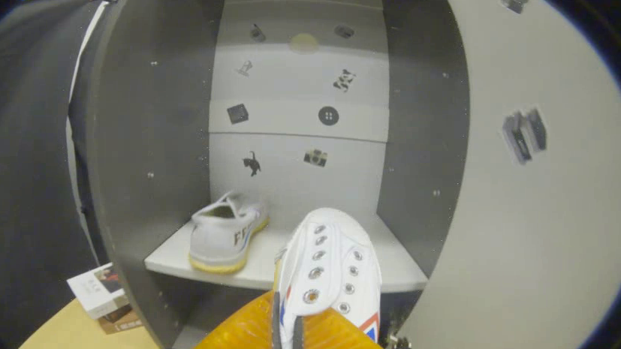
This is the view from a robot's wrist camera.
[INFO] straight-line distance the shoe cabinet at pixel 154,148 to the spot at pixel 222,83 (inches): 9.5
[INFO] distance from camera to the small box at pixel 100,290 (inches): 13.5
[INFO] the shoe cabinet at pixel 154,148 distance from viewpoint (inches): 10.4
